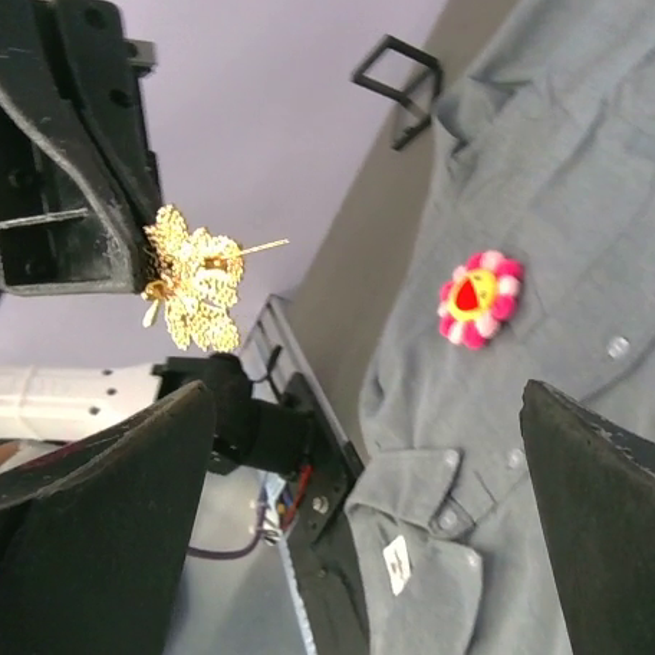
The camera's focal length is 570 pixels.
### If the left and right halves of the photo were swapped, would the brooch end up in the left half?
no

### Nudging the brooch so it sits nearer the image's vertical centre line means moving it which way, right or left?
right

